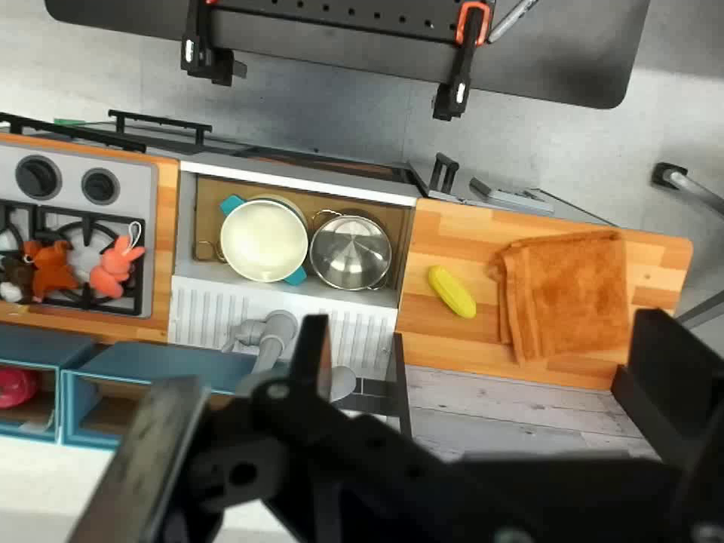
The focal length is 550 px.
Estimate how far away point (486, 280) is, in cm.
78.6
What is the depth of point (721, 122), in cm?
130.4
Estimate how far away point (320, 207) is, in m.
0.84
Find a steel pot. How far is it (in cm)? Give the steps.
Location: (351, 253)
Edge pixels: (308, 251), (391, 254)
Size in the image = √((391 − 308)² + (254 − 251)²) = 83 px
True size ≈ 12.4 cm
Distance from the camera = focal length × true size ÷ size in the image = 550 × 12.4 ÷ 83 = 82.2 cm
